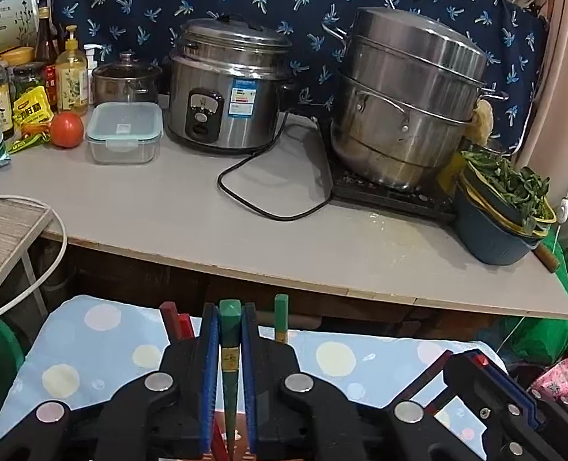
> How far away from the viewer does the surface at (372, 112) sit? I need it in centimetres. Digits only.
59.8
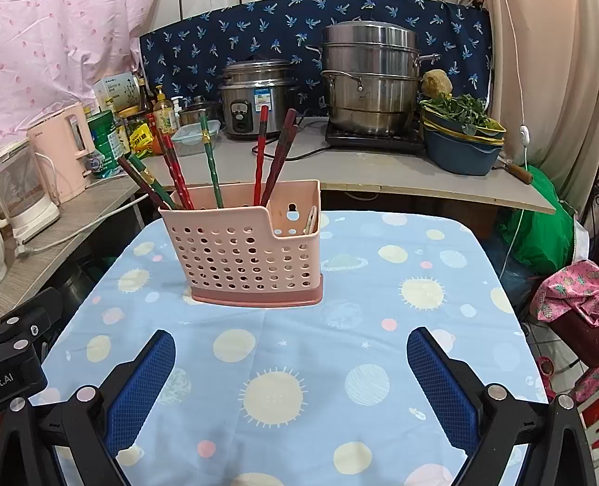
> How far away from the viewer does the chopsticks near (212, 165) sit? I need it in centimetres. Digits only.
33.8
